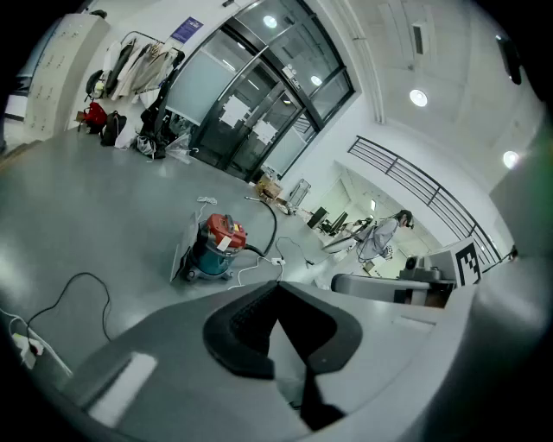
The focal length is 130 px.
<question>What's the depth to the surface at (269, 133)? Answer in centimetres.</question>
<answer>288 cm</answer>
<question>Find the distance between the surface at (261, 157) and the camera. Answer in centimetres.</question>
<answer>325 cm</answer>
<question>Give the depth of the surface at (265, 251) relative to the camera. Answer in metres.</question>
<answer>1.55 m</answer>
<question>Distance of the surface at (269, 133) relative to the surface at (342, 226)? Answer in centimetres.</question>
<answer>407 cm</answer>
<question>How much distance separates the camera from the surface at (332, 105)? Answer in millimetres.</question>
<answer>3148 mm</answer>
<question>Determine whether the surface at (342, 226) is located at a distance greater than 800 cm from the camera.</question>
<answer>no</answer>
